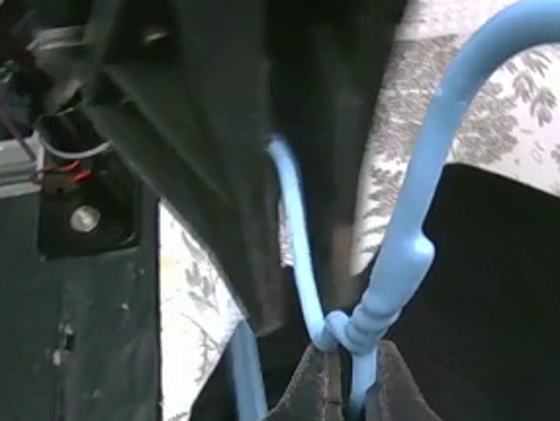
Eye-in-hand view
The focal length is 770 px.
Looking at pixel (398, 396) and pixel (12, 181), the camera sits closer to pixel (398, 396).
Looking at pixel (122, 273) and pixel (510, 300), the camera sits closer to pixel (510, 300).
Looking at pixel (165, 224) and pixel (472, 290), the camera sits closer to pixel (472, 290).
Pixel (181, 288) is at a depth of 51.0cm.
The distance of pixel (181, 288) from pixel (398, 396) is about 41.0cm.
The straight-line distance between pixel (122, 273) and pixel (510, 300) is 25.5cm.
